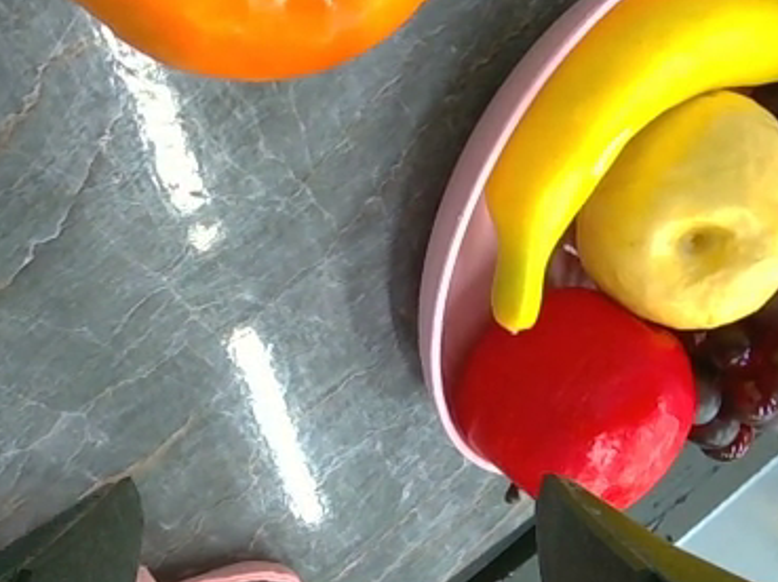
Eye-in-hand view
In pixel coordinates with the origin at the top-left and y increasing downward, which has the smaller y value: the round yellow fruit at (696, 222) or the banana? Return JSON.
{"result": "the banana"}

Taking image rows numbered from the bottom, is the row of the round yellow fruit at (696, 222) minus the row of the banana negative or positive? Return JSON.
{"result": "negative"}

